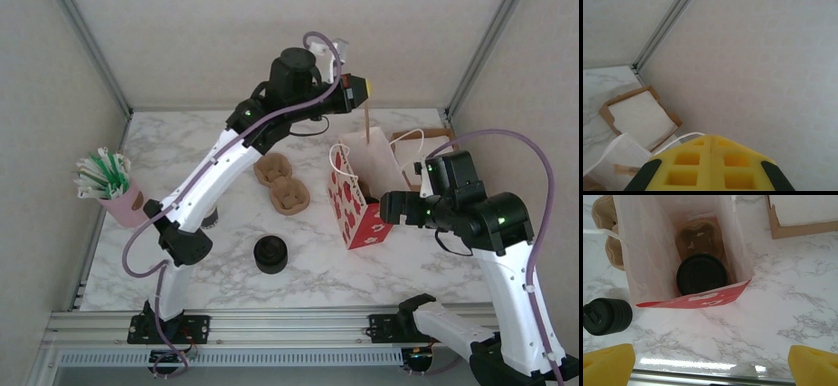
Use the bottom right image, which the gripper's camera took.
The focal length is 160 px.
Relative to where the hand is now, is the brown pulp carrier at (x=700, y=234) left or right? left
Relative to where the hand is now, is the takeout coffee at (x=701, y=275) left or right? left
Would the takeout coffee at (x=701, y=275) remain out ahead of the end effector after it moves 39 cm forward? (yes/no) No.
